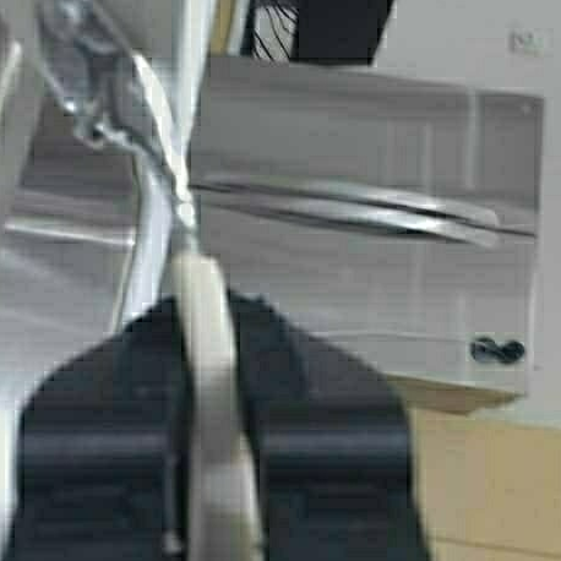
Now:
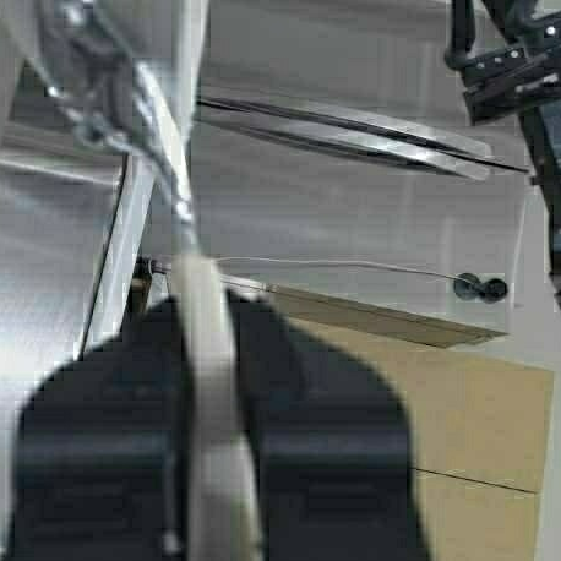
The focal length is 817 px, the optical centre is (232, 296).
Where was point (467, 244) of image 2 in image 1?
[481, 309]
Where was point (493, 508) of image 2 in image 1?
out of view
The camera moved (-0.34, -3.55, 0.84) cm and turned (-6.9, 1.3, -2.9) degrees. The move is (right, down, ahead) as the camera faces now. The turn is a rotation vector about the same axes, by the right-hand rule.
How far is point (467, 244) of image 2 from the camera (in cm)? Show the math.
Same point in image 1: (481, 309)
Lens distortion: small
With the camera's turn undone = (481, 309) rotated by (6.9, -1.3, 2.9) degrees = (463, 223)
Parallax in y = 223 - 244 = -21 px
Pixels from centre = 223 - 296 = -73 px
Depth = (focal length · move down - pixels from centre · move ahead) / parallax = (817 · (-3.55) - (-73) · 0.84) / (-21) = (-2900.35 - (-61.32)) / (-21) = -2839.03 / (-21) = 135.2 cm
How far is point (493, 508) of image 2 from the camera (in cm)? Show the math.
Same point in image 1: out of view, so can't triangulate
Estimated depth ≈ 134.0 cm
